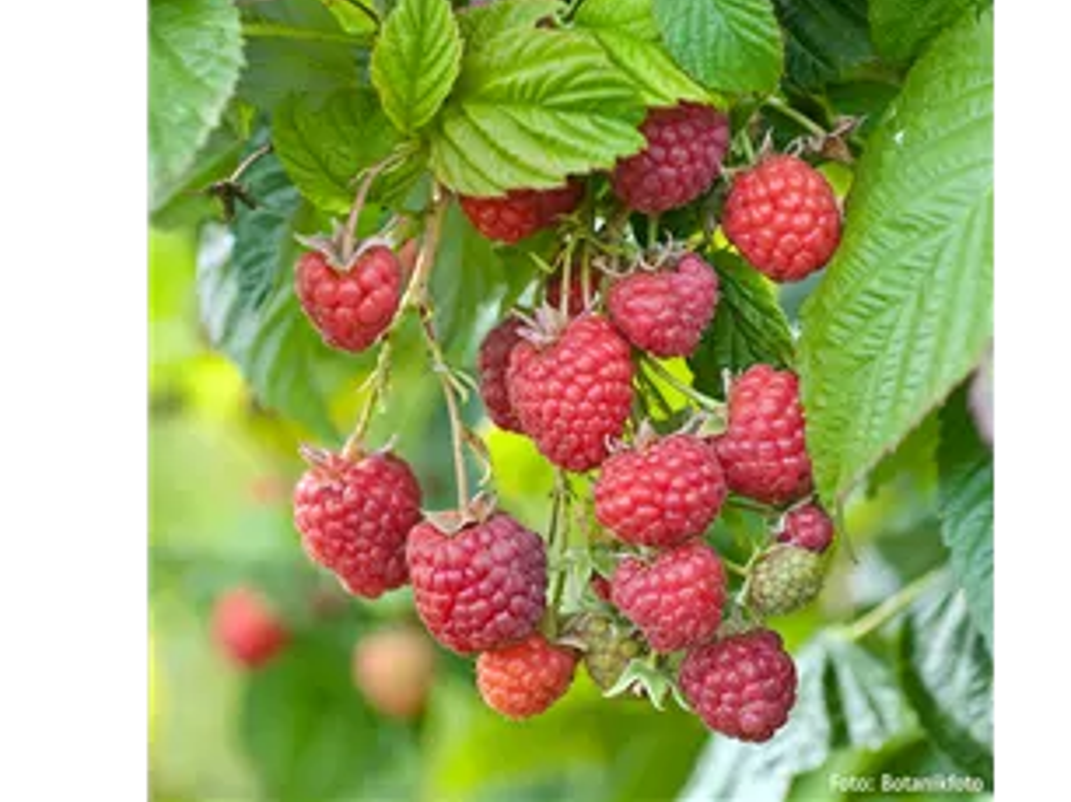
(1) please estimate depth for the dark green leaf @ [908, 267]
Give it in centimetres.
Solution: 55.6
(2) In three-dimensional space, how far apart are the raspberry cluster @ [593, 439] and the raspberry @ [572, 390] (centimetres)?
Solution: 0.9
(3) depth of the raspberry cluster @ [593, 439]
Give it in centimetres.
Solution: 57.7
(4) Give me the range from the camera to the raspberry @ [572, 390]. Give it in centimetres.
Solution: 57.3
